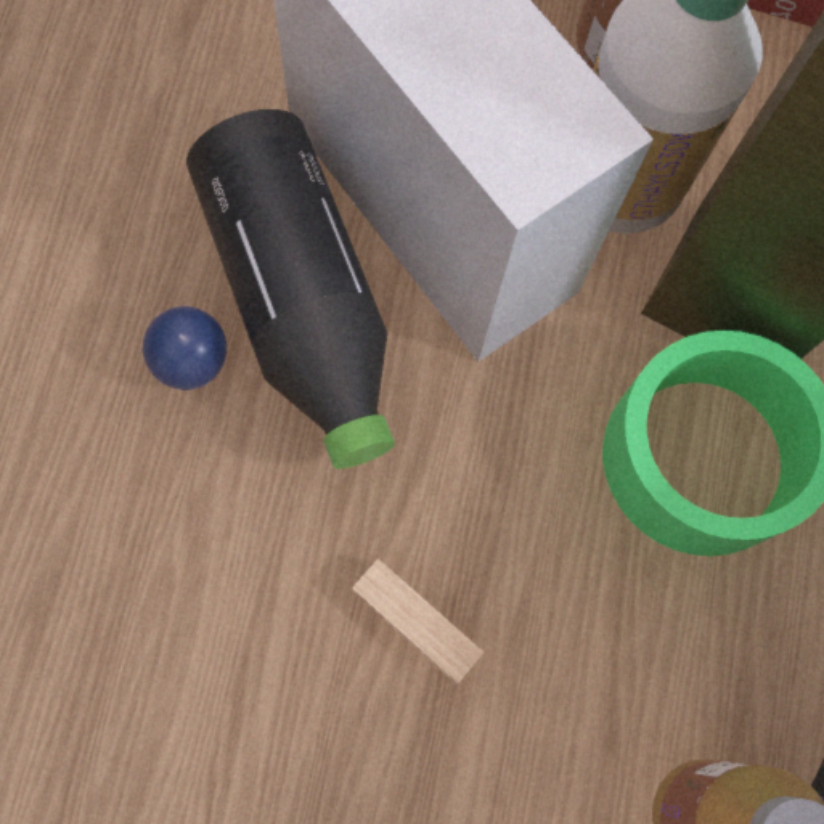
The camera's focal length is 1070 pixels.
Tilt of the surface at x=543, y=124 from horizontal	0 degrees
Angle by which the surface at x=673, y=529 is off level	90 degrees
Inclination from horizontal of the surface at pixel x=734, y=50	59 degrees
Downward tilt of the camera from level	74 degrees
